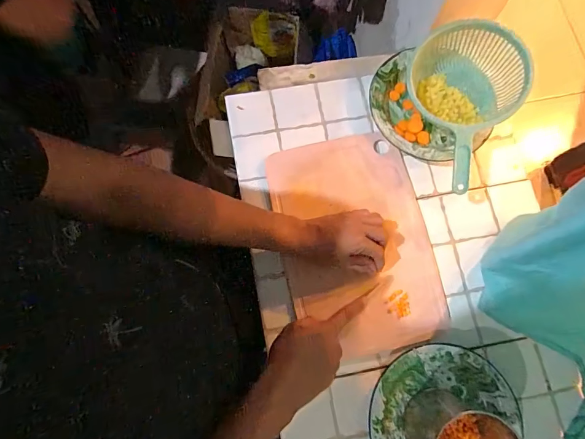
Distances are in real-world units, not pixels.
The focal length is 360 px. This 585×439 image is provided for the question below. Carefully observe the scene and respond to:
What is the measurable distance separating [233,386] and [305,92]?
1.624 ft

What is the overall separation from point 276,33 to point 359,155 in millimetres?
597

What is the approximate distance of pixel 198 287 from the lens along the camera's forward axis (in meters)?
0.424

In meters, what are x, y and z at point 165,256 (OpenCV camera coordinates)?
(-0.147, 0.043, 0.414)

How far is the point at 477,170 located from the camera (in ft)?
2.026

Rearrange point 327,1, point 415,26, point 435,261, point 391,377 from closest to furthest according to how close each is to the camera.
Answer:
point 391,377, point 435,261, point 415,26, point 327,1

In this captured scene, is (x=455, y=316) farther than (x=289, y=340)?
Yes

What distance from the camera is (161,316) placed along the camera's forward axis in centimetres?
40.5

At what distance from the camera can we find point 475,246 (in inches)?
23.30

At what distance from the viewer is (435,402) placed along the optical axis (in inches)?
20.72

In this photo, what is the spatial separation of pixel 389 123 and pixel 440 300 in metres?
0.307

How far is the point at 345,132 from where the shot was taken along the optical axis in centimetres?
64.0

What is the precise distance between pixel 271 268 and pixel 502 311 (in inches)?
14.34

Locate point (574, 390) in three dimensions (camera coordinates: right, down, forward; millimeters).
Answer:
(426, 258, 541)

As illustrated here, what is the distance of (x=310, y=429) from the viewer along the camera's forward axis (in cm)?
53.0

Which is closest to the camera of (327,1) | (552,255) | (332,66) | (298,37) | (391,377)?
(552,255)

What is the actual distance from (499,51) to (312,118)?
0.325 meters

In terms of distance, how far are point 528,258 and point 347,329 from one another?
0.861 ft

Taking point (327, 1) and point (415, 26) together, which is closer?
point (415, 26)

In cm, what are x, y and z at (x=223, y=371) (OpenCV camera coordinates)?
(-7.8, 17.1, 40.4)

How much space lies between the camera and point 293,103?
640 mm

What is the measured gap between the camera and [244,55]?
41.50 inches

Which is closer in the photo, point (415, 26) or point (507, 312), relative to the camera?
point (507, 312)
